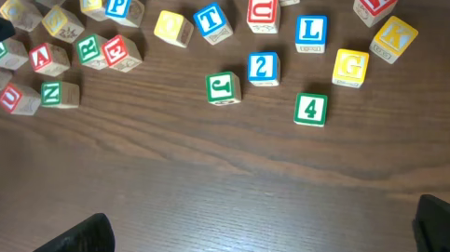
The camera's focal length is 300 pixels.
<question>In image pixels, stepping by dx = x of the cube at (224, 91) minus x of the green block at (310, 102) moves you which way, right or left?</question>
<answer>Left.</answer>
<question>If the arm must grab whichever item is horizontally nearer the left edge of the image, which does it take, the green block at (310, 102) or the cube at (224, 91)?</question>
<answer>The cube.</answer>
